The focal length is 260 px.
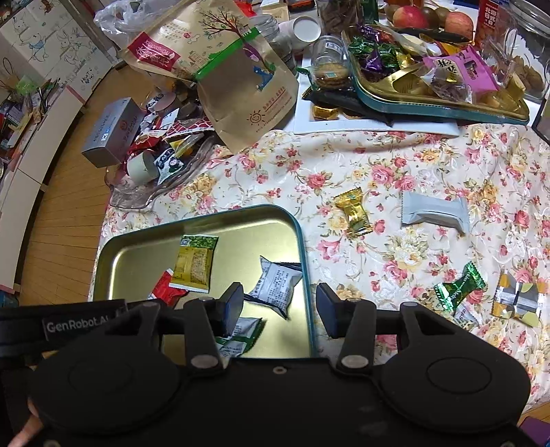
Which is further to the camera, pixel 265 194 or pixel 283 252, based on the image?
pixel 265 194

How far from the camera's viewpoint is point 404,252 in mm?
251

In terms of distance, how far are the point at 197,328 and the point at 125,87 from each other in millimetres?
1947

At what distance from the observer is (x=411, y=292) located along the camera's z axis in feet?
0.766

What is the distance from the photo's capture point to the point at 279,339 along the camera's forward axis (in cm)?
24.9

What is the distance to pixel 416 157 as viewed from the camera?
11.24 inches

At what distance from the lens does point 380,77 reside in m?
0.262

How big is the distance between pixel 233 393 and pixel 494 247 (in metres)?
0.305

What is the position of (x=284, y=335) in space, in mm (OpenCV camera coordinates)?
(3, 114, 249)

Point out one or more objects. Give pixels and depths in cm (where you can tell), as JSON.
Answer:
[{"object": "gold candy", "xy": [352, 213], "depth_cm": 26.6}, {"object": "yellow-and-silver wrapper", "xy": [519, 299]}, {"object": "green foil candy", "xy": [459, 287], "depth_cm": 20.6}, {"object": "pale grey packet", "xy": [435, 215], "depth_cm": 23.5}]

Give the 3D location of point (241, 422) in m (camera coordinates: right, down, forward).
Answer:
(-0.008, 0.038, 0.039)

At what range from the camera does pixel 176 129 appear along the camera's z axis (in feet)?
1.150

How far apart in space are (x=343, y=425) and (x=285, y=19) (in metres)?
0.579

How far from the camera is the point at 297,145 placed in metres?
0.300

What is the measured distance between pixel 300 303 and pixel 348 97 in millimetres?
268

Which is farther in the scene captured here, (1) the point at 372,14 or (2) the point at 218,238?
(1) the point at 372,14

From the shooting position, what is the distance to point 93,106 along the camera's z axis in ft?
4.677

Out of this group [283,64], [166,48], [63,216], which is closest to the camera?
[166,48]
